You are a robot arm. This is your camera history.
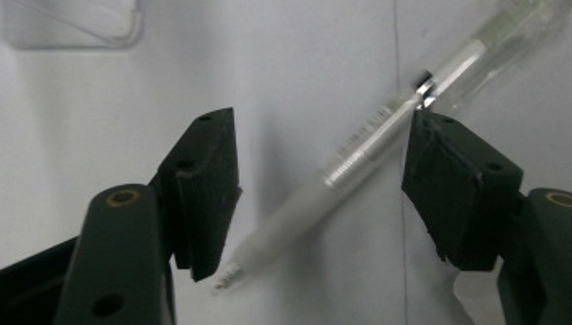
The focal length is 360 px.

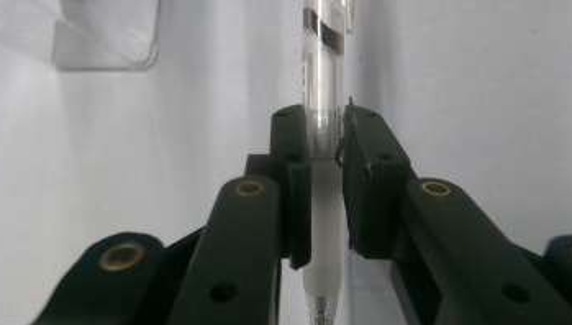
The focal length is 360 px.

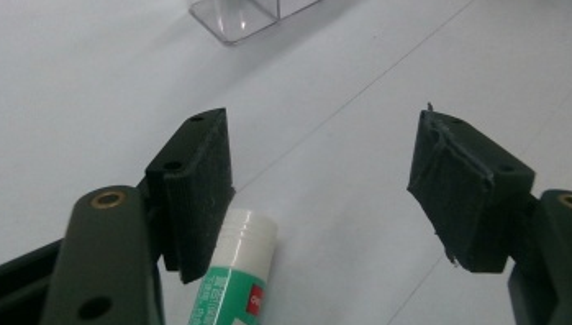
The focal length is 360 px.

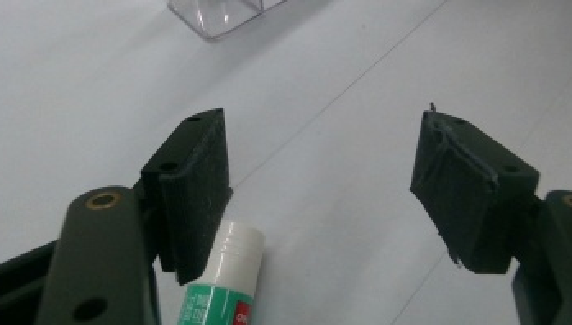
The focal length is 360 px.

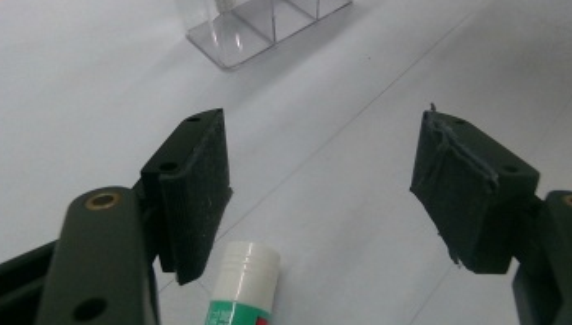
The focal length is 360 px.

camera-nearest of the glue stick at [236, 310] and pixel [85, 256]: pixel [85, 256]
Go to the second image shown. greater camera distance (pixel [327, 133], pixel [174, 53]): pixel [174, 53]
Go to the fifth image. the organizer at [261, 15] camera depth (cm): 23
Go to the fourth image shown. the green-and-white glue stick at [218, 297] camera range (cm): 12
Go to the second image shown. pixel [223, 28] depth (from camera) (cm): 17
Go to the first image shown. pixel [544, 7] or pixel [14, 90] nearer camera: pixel [544, 7]
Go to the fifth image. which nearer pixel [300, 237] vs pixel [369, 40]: pixel [300, 237]
